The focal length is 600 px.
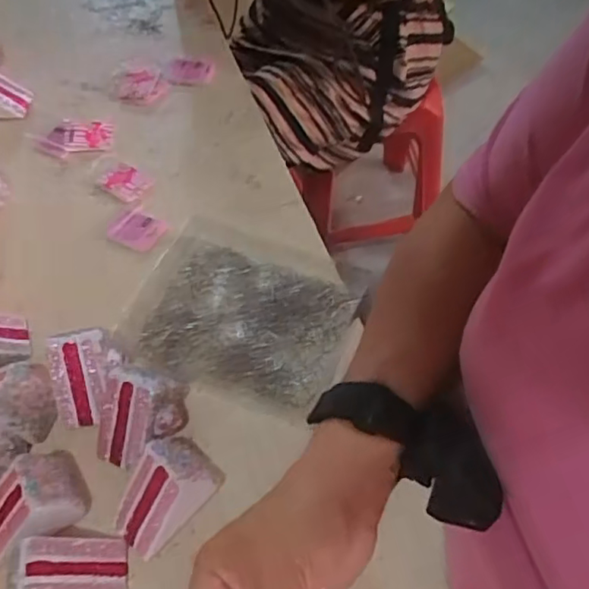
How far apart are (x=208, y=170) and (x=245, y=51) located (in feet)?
2.387

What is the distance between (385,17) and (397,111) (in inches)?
7.54

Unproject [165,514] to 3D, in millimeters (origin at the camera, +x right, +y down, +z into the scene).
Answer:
(-105, 179, 491)

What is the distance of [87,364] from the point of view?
0.565 metres

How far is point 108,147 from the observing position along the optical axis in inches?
32.17

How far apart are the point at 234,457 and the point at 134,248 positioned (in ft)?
0.932

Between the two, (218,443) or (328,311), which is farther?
(328,311)

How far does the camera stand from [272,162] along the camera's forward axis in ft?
2.672

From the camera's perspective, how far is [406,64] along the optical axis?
123.9cm

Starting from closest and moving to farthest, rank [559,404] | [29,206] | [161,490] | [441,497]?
[559,404] < [441,497] < [161,490] < [29,206]

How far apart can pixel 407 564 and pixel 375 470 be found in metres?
0.270

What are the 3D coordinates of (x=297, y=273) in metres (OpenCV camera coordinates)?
(0.003, -0.024, 0.684)

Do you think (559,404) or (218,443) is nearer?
(559,404)

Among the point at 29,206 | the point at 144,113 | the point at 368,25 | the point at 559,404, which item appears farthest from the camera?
the point at 368,25

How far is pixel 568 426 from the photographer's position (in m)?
0.267

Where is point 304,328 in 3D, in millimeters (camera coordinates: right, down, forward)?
(11, 36, 638)

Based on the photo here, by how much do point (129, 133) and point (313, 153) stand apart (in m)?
0.486

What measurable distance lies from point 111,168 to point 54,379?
0.336 m

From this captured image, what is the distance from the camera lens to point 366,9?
48.49 inches

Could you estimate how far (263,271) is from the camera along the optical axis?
0.686m

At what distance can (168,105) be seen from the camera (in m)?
0.885

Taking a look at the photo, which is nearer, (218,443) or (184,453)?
(184,453)

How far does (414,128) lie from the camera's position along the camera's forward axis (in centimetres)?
145.2
